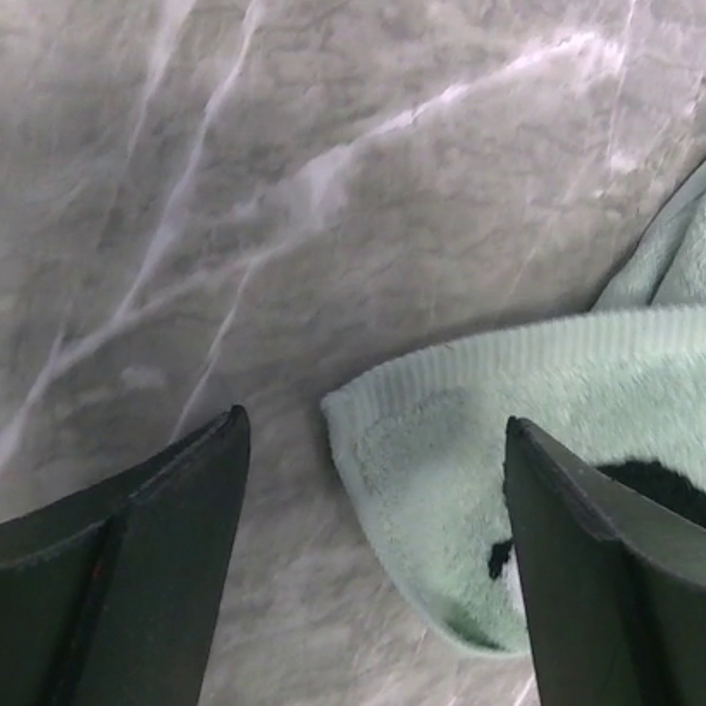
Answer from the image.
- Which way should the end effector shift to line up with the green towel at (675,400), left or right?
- Right
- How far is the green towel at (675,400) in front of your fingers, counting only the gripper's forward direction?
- 1.8 cm
